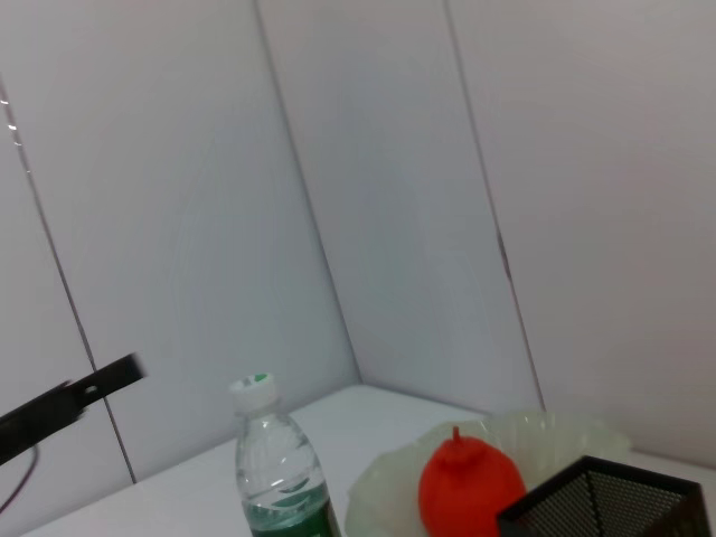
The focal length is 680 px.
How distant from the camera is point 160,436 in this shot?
893 mm

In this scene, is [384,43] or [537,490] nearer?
[537,490]

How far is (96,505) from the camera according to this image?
32.71 inches

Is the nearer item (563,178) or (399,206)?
(563,178)

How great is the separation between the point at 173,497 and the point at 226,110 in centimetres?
49.8

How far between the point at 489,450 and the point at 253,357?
491 millimetres

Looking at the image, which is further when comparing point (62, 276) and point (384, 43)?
point (62, 276)

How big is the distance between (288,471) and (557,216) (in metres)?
0.309

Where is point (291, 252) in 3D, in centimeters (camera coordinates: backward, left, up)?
(-97.7, 10.7, 2.5)

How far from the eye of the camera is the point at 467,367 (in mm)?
776

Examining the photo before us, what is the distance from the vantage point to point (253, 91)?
941mm

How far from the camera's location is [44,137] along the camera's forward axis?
2.661 ft

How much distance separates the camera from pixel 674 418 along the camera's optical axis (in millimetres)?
550

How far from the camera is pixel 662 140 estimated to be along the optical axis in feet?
1.575

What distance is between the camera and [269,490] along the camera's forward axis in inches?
17.96

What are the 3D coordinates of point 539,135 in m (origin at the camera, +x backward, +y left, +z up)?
(-0.573, -0.147, 0.113)

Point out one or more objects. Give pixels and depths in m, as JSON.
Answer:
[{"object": "bottle", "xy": [280, 470], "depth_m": 0.458}]

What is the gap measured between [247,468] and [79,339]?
0.467 metres
